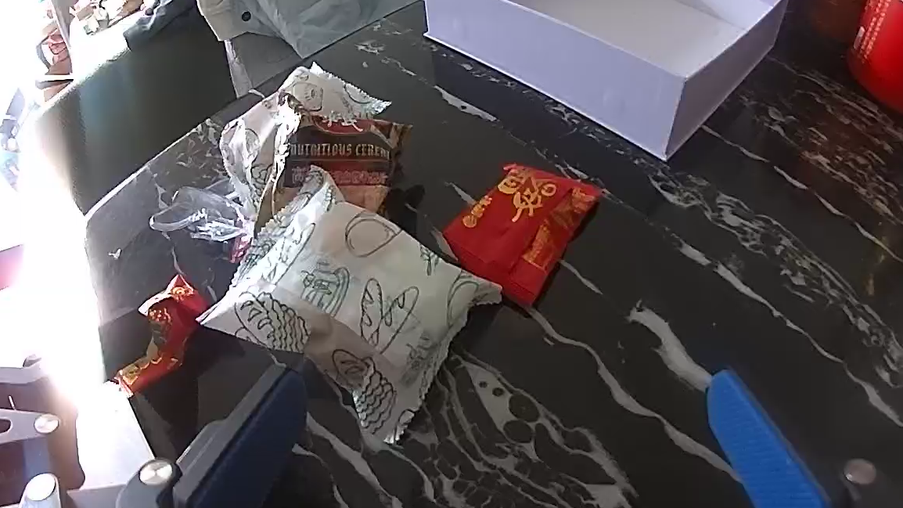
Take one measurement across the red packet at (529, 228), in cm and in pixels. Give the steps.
Actual size ≈ 4.7 cm
Endpoints: (481, 198), (563, 249)
Apparent size = √((563 - 481)² + (249 - 198)²) = 97 px
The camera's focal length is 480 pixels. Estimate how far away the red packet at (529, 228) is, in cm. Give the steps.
Distance from the camera = focal length · actual size / apparent size = 480 · 4.7 / 97 = 23.3 cm
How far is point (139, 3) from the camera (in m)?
1.388
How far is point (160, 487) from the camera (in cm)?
5.8
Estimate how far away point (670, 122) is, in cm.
25.9
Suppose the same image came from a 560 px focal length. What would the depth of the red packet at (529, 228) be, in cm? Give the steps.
Distance from the camera = focal length · actual size / apparent size = 560 · 4.7 / 97 = 27.1 cm
